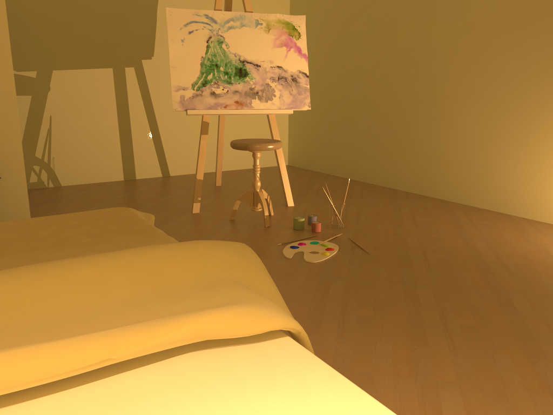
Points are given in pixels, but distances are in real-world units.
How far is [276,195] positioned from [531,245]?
6.58 ft

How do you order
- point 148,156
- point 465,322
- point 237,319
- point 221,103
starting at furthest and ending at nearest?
point 148,156
point 221,103
point 465,322
point 237,319

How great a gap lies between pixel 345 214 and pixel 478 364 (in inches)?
78.6

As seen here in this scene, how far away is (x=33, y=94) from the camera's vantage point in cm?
420

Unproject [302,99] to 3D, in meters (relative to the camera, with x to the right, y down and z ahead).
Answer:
(0.20, -0.83, 3.68)

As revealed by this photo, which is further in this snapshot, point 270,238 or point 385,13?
point 385,13

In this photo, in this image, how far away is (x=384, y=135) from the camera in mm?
4480

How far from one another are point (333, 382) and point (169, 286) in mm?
470

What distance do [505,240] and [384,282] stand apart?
3.67 ft

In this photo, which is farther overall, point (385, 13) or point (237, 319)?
point (385, 13)

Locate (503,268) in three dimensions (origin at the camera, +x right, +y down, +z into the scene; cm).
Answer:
(116, 31, 245)

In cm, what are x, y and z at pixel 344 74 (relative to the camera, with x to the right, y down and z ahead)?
(68, -134, 483)

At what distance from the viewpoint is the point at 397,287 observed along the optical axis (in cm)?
220

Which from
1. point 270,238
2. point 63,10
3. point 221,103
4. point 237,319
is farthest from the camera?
point 63,10

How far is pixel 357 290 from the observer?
216 centimetres

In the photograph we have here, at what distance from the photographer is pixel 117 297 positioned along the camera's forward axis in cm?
105

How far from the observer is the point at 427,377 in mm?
1503

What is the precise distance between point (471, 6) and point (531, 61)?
2.15 ft

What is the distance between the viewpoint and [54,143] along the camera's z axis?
437 cm

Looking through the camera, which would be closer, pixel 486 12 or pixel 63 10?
pixel 486 12

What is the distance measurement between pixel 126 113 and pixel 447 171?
303 cm

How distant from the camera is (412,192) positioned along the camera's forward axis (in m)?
4.28

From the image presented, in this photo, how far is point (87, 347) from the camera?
31.1 inches
